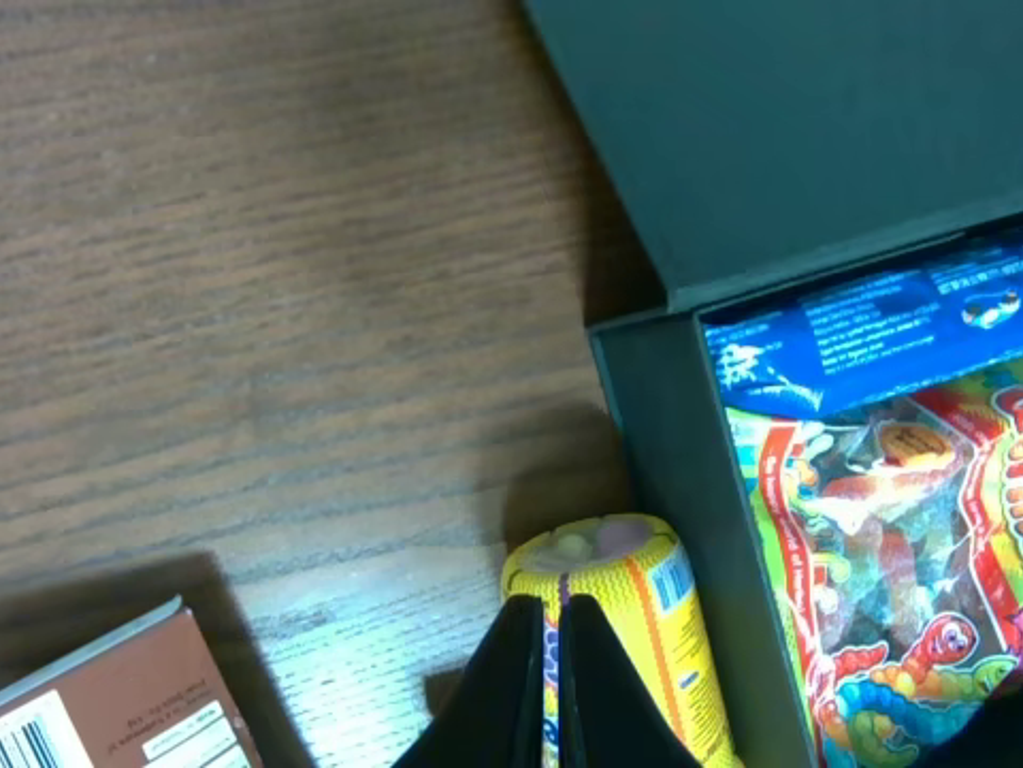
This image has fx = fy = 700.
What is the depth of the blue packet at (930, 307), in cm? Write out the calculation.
Actual size ≈ 3.6 cm
Opposite edges: (919, 267), (950, 378)
Apparent size = √((950 − 919)² + (378 − 267)²) = 115 px
Depth = focal length × actual size ÷ apparent size = 700 × 3.6 ÷ 115 = 21.9 cm
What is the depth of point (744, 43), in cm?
17.5
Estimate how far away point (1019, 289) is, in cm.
21.3
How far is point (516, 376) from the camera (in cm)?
23.2
